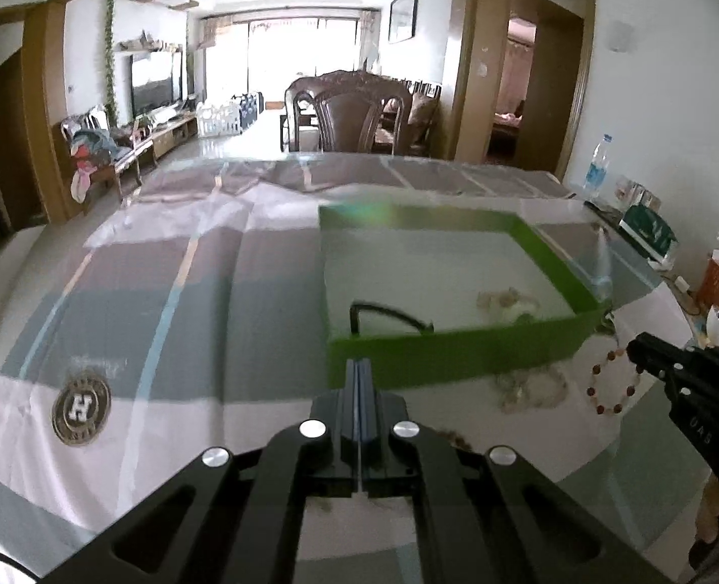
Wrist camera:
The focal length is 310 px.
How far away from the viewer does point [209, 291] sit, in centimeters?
Point [209, 291] has a depth from the camera of 32.0 centimeters.
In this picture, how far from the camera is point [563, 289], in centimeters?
Point [563, 289] appears at a camera distance of 30.4 centimeters.
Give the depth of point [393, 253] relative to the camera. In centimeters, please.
Point [393, 253] appears at a camera distance of 39.1 centimeters.
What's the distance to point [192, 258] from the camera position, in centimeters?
Seen from the camera, point [192, 258] lies at a depth of 37.1 centimeters.
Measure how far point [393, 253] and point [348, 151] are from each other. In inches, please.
The segment joining point [393, 253] and point [348, 151] has a length of 30.7 inches.
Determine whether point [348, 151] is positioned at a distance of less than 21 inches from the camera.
No
